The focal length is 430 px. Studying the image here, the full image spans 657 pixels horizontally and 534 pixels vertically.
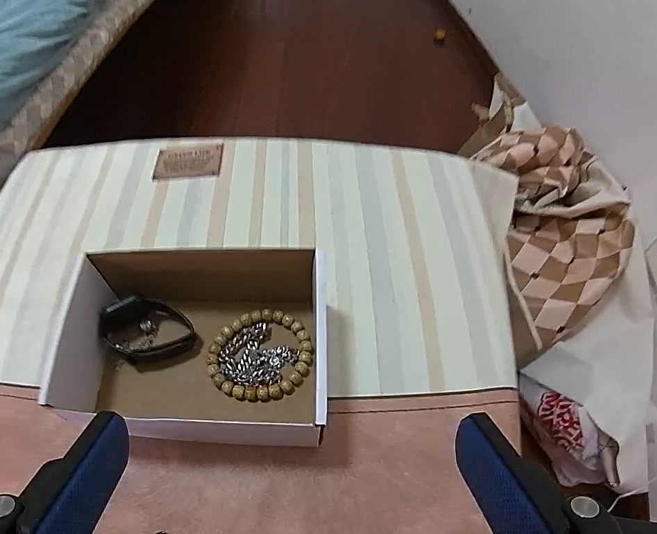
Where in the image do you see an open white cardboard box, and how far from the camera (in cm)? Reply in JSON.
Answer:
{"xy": [66, 326], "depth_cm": 24.9}

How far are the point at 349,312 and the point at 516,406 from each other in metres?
0.155

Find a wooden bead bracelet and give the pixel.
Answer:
(260, 357)

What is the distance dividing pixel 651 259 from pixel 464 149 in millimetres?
472

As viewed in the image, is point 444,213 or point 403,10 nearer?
point 444,213

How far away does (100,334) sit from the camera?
29.6 cm

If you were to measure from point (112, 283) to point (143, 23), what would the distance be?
188.0cm

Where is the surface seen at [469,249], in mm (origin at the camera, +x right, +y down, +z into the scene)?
(130, -17, 379)

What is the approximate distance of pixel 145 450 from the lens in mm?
268

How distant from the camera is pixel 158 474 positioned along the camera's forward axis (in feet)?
0.852

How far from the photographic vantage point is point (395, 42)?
1.495 metres

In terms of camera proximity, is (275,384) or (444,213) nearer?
(275,384)

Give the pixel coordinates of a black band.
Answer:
(149, 330)

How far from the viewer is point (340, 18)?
5.296ft

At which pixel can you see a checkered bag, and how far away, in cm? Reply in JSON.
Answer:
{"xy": [565, 257], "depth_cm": 68.1}

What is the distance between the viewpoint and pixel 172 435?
25.7 centimetres

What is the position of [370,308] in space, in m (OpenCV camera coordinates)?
(0.034, 0.033, 0.342)

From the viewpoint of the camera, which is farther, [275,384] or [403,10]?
[403,10]

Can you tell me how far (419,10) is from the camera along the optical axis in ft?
5.670

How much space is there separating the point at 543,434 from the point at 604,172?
1.735 feet

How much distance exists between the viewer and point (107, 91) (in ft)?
4.241
